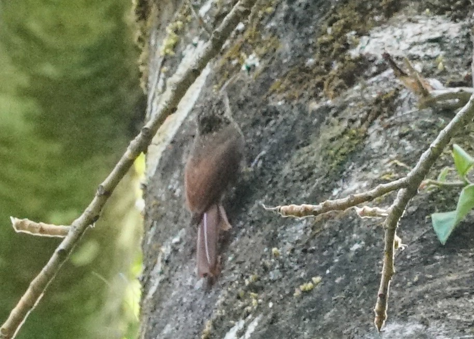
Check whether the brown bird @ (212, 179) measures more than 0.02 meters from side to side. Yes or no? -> yes
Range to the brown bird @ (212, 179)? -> ~1.004 meters
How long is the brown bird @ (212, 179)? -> ~0.201 meters
